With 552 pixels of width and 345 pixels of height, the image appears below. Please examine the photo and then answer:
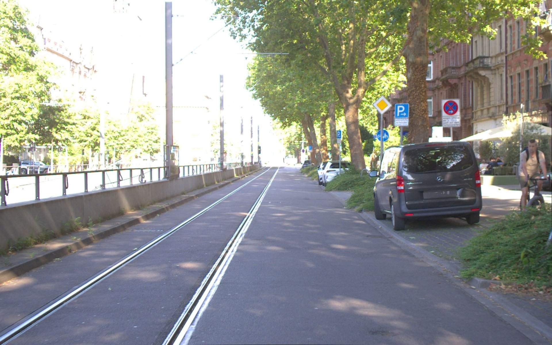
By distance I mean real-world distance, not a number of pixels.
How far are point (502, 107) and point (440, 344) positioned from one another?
65901 millimetres

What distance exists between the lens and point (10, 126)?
74955 millimetres

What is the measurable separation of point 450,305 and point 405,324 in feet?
4.20

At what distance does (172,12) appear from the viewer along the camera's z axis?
35.2 meters

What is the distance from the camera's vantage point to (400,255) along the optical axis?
1741cm

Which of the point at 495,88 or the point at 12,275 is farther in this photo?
the point at 495,88

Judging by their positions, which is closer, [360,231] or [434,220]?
[434,220]

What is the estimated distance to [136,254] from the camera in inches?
706

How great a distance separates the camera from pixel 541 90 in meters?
62.4

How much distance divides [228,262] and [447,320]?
6470mm

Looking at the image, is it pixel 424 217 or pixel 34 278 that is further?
pixel 424 217

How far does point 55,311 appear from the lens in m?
11.1

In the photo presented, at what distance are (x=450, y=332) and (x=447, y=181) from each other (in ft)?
37.1

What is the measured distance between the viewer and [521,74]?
67.6 metres

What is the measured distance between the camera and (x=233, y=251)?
59.3 feet

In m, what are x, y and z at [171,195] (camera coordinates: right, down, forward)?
(-3.30, 0.86, 31.74)

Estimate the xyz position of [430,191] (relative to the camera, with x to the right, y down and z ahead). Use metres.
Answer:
(3.30, 0.46, 20.77)

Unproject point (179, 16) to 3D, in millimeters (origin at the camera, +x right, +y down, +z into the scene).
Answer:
(-3380, -5441, 35292)

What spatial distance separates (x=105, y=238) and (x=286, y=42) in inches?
1306

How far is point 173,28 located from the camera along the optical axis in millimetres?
35244

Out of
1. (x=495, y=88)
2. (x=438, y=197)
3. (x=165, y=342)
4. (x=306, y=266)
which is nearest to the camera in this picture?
(x=165, y=342)

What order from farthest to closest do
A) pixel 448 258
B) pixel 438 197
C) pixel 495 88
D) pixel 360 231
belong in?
pixel 495 88 > pixel 360 231 > pixel 438 197 > pixel 448 258

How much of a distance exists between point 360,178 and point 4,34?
43204 millimetres
